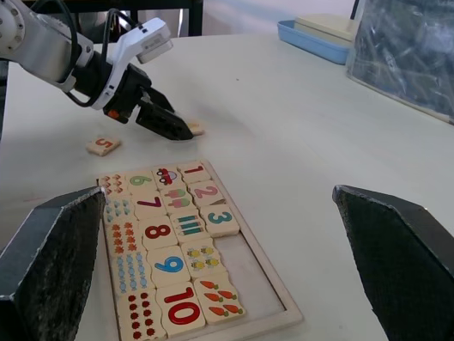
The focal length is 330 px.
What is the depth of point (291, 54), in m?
0.711
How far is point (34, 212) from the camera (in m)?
0.073
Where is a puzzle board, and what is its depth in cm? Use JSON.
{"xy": [240, 301], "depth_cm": 23.3}
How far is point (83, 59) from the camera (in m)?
0.346
